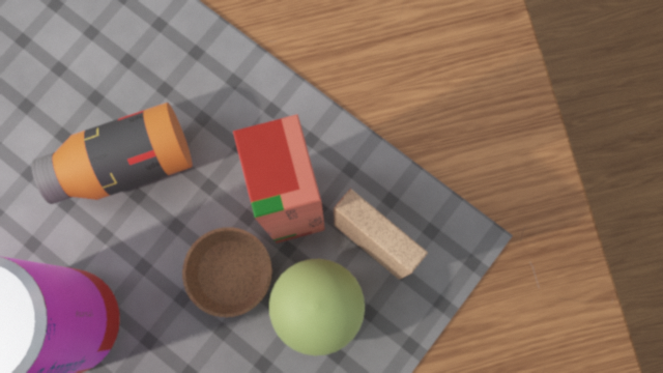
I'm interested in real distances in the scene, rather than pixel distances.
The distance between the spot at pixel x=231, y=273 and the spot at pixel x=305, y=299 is 7.4 cm.
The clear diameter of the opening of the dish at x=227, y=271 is 5.2 cm.
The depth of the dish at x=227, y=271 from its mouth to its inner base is 1.1 cm.
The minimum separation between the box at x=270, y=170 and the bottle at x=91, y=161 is 4.2 cm.
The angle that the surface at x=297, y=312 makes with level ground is 22°.
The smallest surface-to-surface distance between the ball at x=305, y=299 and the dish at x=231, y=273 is 0.7 cm.
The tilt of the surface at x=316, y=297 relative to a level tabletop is 9°.
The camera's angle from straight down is 10°.
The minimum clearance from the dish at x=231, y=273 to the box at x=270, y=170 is 0.7 cm.
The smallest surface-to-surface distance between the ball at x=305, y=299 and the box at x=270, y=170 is 1.8 cm.
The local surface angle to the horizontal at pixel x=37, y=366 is 90°.
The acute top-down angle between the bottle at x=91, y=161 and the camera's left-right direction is 20°.
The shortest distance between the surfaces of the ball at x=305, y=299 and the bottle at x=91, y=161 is 9.0 cm.
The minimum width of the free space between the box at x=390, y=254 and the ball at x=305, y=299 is 1.8 cm.
